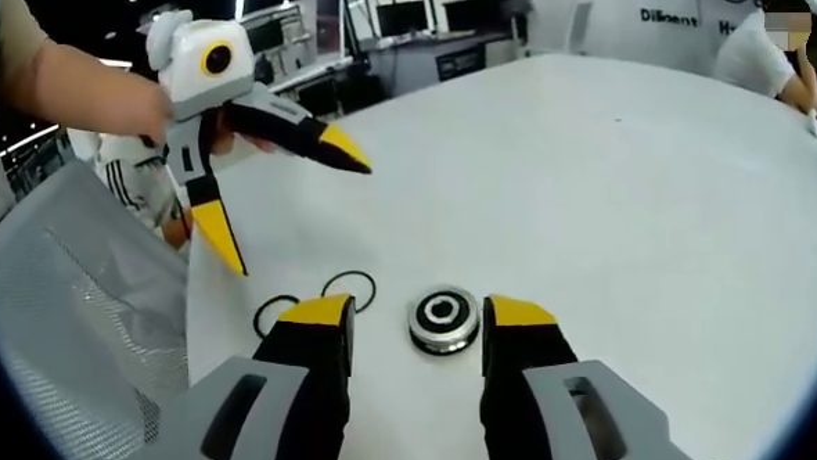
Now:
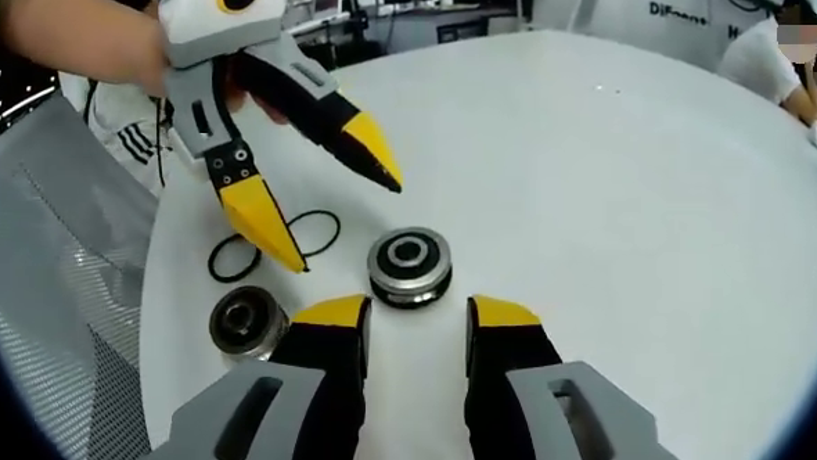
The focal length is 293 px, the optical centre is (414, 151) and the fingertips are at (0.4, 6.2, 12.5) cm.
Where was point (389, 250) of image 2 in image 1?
[426, 308]
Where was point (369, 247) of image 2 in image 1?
[404, 302]
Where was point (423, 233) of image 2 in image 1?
[452, 291]
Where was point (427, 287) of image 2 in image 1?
[460, 338]
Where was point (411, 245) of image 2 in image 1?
[445, 304]
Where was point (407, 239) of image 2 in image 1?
[441, 298]
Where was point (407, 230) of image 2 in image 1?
[439, 289]
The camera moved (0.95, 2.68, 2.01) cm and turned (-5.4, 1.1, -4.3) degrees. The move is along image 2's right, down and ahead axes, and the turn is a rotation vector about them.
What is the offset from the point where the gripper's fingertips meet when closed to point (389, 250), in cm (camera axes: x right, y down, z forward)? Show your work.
Match in image 1: (426, 308)
Lens distortion: too large to triangulate
Estimated depth ≈ 14.1 cm
Right of the camera = (x - centre x) * depth / focal length = (389 - 414) * 14.1 / 293 = -1.2 cm
Down from the camera = (y - centre y) * depth / focal length = (250 - 151) * 14.1 / 293 = 4.8 cm
Offset = (right, down, depth) - fingertips = (-1.2, 4.8, 14.1) - (0.4, 6.2, 12.5) = (-1.6, -1.4, 1.6) cm
Would closing now pinch that exact spot? no
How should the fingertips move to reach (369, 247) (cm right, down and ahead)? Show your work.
Match in image 1: (404, 302)
Lens distortion: too large to triangulate
Estimated depth ≈ 17.1 cm
Right of the camera ≈ -2.8 cm
Down from the camera ≈ 5.8 cm
Offset = (right, down, depth) - fingertips = (-2.8, 5.8, 17.1) - (0.4, 6.2, 12.5) = (-3.2, -0.4, 4.6) cm
Would closing now pinch that exact spot? no
